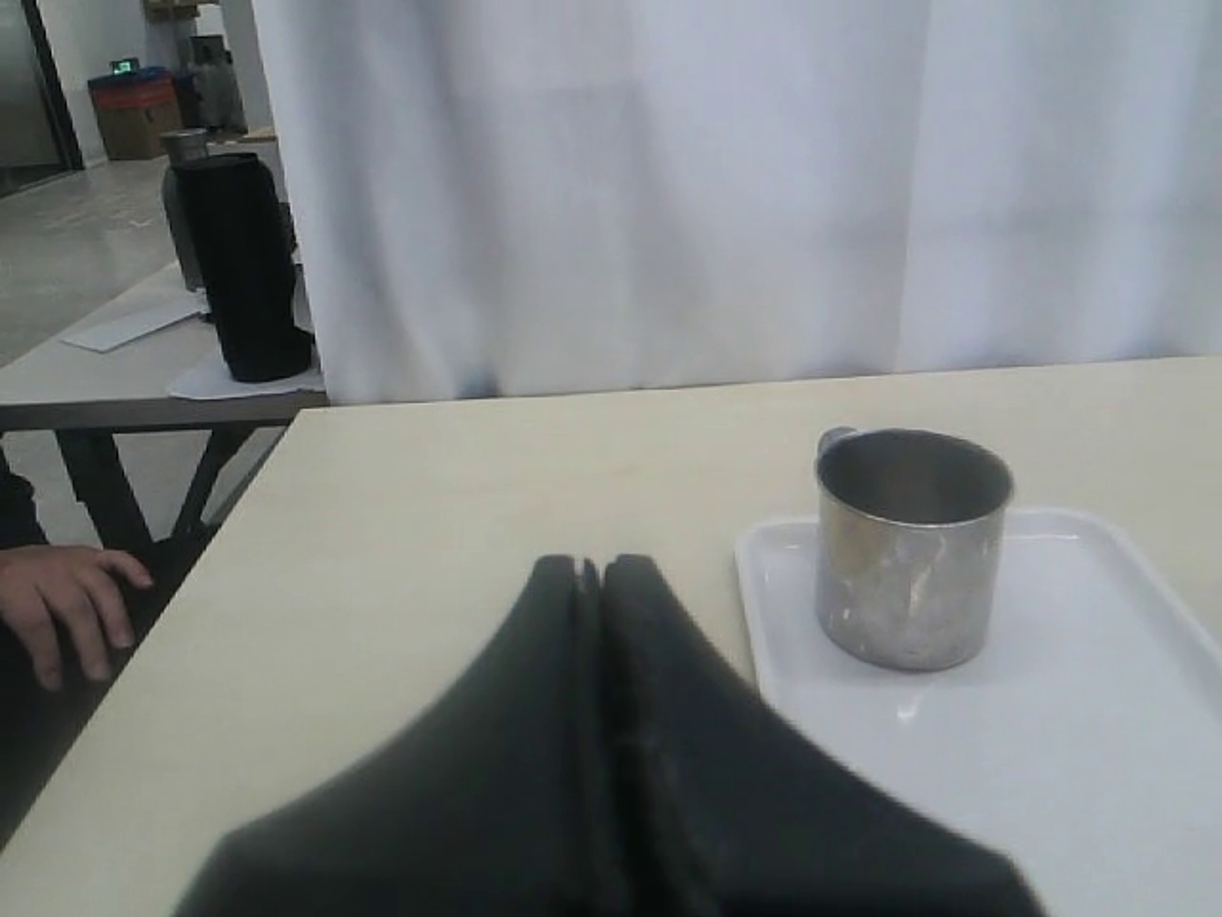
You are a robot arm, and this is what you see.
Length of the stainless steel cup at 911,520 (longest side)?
11.2 cm
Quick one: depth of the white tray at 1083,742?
38.6 cm
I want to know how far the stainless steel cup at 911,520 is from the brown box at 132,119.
498.1 cm
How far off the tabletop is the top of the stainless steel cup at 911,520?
8.0 cm
